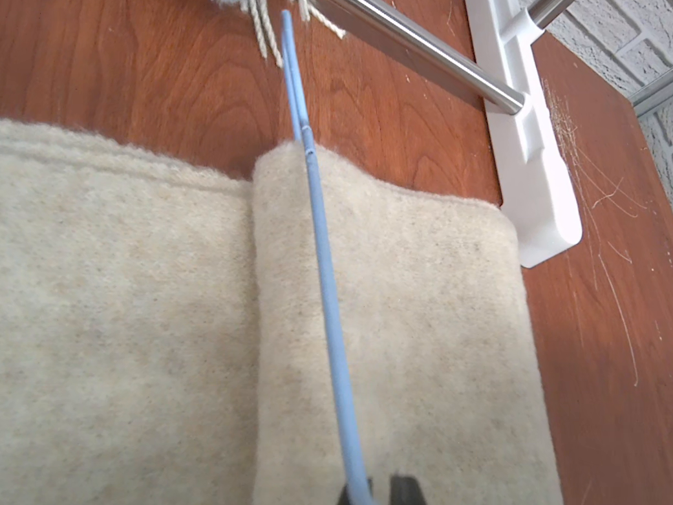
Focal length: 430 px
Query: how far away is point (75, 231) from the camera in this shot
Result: 153 mm
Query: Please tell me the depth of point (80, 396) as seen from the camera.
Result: 138 mm
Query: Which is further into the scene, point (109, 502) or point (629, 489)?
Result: Point (629, 489)
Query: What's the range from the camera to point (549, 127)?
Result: 320 mm
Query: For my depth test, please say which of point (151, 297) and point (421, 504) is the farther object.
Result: Point (151, 297)
